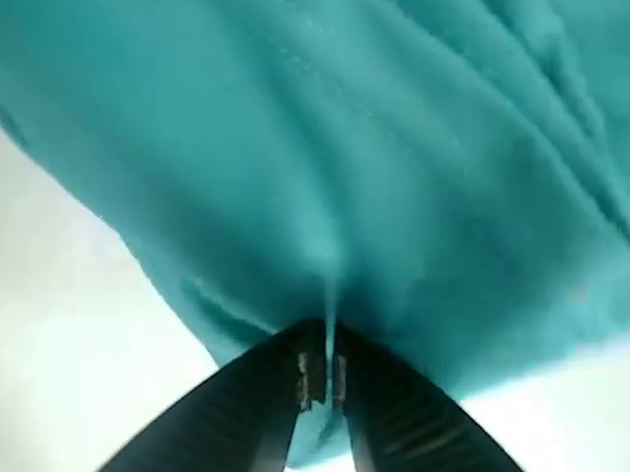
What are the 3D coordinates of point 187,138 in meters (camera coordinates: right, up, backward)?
(-0.028, 0.022, -0.130)

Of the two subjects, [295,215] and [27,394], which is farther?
[27,394]

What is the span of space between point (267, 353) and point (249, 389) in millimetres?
13

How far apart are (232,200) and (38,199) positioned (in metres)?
0.044

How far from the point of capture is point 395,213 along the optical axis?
13.1cm

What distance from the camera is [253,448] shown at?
0.302ft

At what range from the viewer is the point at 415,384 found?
11.0cm

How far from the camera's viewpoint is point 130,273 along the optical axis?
0.465 ft

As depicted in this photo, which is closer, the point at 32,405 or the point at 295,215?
the point at 295,215

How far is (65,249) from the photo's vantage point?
0.142 meters

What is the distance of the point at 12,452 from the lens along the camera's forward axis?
17.7 centimetres

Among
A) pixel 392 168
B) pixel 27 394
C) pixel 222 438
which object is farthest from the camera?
pixel 27 394

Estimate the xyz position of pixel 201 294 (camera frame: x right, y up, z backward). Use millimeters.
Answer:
(-28, -14, -142)

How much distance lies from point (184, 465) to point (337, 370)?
46 millimetres

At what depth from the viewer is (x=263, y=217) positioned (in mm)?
136

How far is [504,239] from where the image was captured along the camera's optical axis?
0.129 meters

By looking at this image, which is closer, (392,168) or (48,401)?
(392,168)

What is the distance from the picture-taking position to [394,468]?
8.7 cm

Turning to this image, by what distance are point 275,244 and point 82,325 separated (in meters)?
0.056

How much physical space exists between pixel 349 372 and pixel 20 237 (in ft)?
0.279

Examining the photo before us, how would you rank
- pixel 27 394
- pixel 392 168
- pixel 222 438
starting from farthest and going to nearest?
1. pixel 27 394
2. pixel 392 168
3. pixel 222 438

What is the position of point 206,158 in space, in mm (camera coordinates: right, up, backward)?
(-24, 17, -132)
